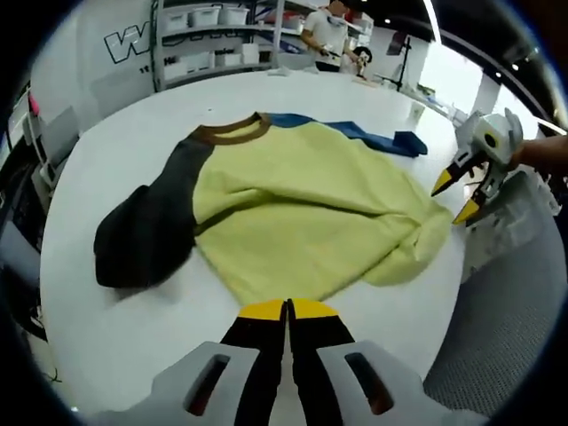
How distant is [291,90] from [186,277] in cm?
67.2

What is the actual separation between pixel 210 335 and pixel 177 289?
4.9 cm

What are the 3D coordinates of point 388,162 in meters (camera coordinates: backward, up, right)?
(-0.276, 0.083, 0.169)

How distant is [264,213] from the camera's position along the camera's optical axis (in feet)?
0.600

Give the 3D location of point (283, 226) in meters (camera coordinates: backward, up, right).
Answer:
(-0.175, -0.013, -0.004)

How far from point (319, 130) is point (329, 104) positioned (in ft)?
0.899

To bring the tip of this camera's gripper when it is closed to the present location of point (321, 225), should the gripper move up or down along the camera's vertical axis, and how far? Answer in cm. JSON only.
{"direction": "up", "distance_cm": 3.8}

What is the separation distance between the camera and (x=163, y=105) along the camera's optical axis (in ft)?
1.492

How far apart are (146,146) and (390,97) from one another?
126.0cm

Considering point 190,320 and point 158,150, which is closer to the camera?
point 190,320

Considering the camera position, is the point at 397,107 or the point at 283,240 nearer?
the point at 283,240

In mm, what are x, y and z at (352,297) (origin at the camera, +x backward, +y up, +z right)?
(-143, -73, 56)

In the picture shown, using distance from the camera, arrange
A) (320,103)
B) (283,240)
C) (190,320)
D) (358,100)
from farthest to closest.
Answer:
(358,100), (320,103), (283,240), (190,320)

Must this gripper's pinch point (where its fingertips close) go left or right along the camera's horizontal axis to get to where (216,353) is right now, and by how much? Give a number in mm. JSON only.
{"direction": "left", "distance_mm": 23}

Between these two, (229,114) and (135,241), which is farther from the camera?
(229,114)

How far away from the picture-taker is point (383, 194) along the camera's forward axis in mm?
214

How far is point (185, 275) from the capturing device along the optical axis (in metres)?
0.140

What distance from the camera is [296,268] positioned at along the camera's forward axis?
0.150 metres

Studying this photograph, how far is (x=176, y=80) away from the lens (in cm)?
130.5

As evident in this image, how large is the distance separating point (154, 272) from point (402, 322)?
8.56 inches

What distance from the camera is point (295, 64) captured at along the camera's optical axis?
1132mm

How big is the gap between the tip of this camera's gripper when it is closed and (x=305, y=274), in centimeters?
2.8

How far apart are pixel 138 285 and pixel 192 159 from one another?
0.177m

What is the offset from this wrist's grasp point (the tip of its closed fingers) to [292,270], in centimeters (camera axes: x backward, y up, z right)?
(-2.4, 0.4, 0.7)

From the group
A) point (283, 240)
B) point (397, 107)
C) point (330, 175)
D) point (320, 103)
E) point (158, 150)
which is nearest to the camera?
point (283, 240)

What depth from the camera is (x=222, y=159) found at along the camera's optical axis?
0.244 meters

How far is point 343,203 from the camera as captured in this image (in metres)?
0.194
